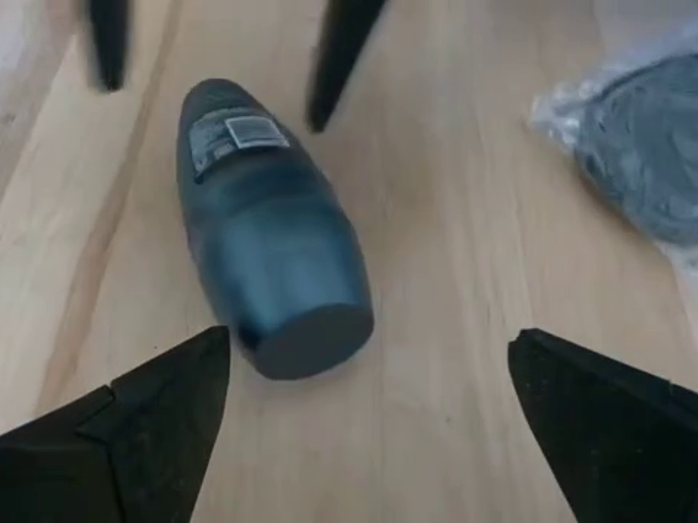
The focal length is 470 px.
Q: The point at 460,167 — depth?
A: 165 mm
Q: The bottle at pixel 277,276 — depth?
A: 106 mm
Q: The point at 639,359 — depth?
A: 135 mm
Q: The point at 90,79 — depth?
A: 188 mm
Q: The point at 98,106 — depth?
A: 180 mm
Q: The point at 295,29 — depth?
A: 199 mm
